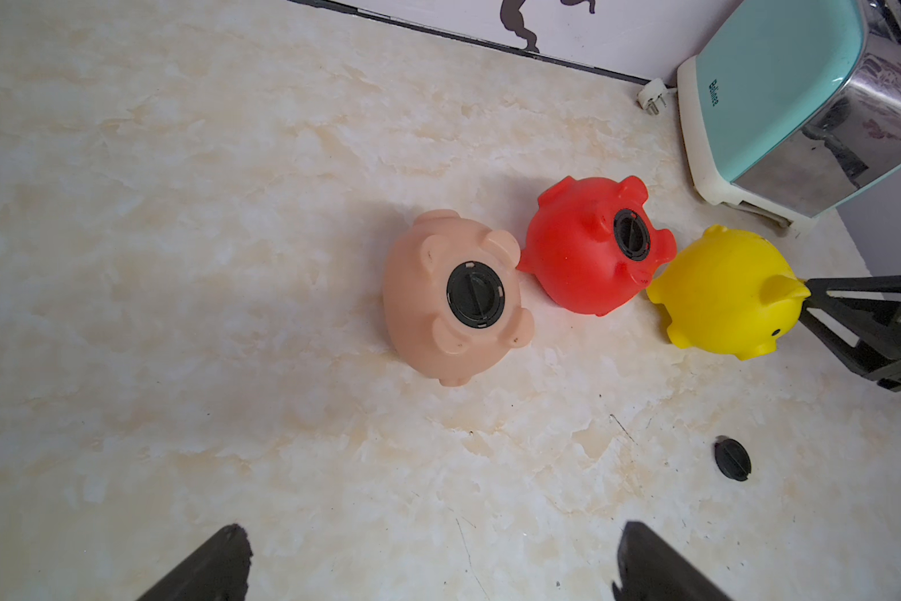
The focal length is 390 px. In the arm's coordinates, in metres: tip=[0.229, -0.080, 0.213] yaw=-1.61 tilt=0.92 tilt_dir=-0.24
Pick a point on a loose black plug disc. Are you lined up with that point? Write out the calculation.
Loose black plug disc: pixel (732, 459)
Going straight down, the gripper lands at: (360, 526)
Error right in the picture ~ 0.360 m
Error up in the picture ~ 0.053 m
Picture right, in the arm's axes = (cos(yaw), sin(yaw)) = (cos(-1.61), sin(-1.61)) = (-0.039, -0.999)
Picture up, in the arm's axes = (-sin(yaw), cos(yaw)) = (0.999, -0.039)
Move = error right * picture right + error up * picture up = 0.360 * (-0.039, -0.999) + 0.053 * (0.999, -0.039) = (0.039, -0.362) m
New position = tip + move = (0.229, -0.080) + (0.039, -0.362) = (0.268, -0.442) m
Distance to move = sqrt(0.039**2 + (-0.362)**2) = 0.364 m
Lined up (within 0.02 m)? 0.364 >= 0.02, so no
